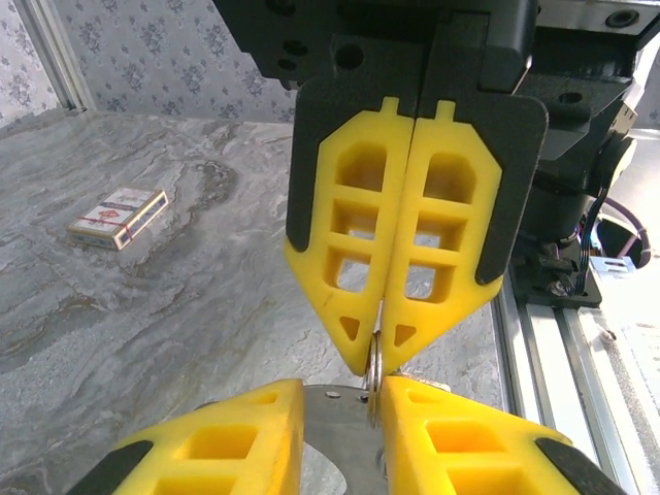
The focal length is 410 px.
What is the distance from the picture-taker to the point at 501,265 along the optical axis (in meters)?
0.088

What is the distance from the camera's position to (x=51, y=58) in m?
0.705

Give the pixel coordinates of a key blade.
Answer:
(374, 406)

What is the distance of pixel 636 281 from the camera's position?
0.364m

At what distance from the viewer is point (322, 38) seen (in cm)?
9.5

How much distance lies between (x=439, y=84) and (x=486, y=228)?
0.031 meters

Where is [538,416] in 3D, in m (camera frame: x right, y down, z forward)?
(0.137, 0.113, 0.270)

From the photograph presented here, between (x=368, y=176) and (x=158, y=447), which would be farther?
(x=368, y=176)

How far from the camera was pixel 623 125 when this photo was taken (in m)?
0.309

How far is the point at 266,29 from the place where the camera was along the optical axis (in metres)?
0.095

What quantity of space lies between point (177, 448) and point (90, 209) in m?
0.436

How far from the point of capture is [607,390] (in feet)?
0.927

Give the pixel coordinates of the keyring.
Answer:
(375,376)

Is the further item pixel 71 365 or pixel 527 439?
pixel 71 365

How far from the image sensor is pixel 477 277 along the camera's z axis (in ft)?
0.292

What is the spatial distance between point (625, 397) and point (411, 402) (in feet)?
0.937

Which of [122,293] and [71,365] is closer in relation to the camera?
[71,365]

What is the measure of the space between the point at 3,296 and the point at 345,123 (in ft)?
1.339

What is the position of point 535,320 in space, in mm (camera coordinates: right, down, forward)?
(166, 59, 332)
